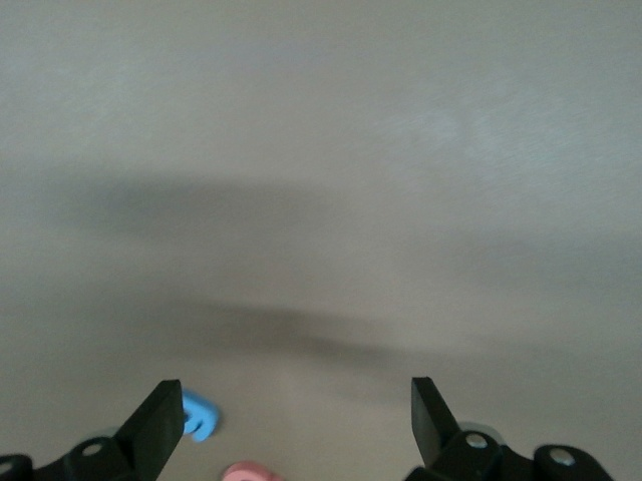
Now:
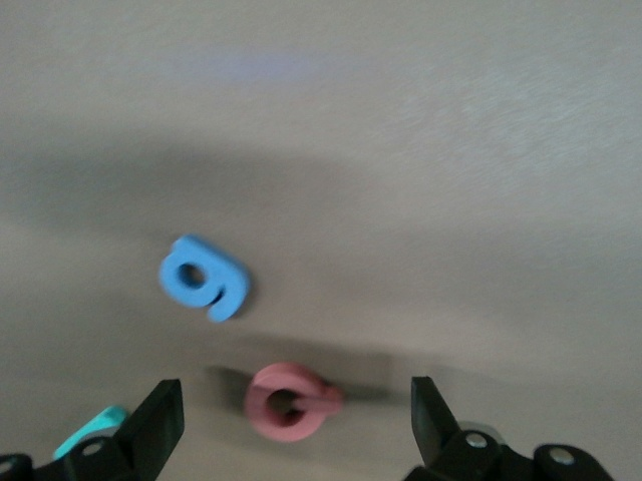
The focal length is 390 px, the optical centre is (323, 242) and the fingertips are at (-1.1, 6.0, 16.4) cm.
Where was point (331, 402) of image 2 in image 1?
out of view
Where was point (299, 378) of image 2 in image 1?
[254, 473]
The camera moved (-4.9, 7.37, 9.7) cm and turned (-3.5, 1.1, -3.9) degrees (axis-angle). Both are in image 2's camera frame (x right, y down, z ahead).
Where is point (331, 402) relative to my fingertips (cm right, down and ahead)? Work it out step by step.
In image 1: out of view, so can't triangulate
Depth ≈ 15.7 cm
Right of the camera = (x − centre x) × depth / focal length = (331 − 323) × 15.7 / 390 = 0.3 cm
Down from the camera = (y − centre y) × depth / focal length = (402 − 242) × 15.7 / 390 = 6.4 cm
Offset = (right, down, depth) − fingertips = (0.3, 6.4, 15.7) − (-1.1, 6.0, 16.4) = (1.4, 0.4, -0.7) cm
Would closing now pinch that exact spot? yes
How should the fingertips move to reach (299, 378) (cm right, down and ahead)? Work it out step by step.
In image 1: (254, 473)
Lens distortion: small
Corrected for the turn = (254, 473) rotated by (3.5, -1.1, 3.9) degrees = (234, 437)
Shift in x = 234 − 299 = -65 px
Pixels from centre = 234 − 323 = -89 px
Depth = (focal length × move right − pixels from centre × move ahead) / shift = (390 × (-4.9) − (-89) × 9.7) / (-65) = (-1911 − (-863.3)) / (-65) = -1047.7 / (-65) = 16.1 cm
Right of the camera = (x − centre x) × depth / focal length = (299 − 323) × 16.1 / 390 = -1.0 cm
Down from the camera = (y − centre y) × depth / focal length = (378 − 242) × 16.1 / 390 = 5.6 cm
Offset = (right, down, depth) − fingertips = (-1.0, 5.6, 16.1) − (-1.1, 6.0, 16.4) = (0.1, -0.4, -0.3) cm
Would closing now pinch that exact spot? yes
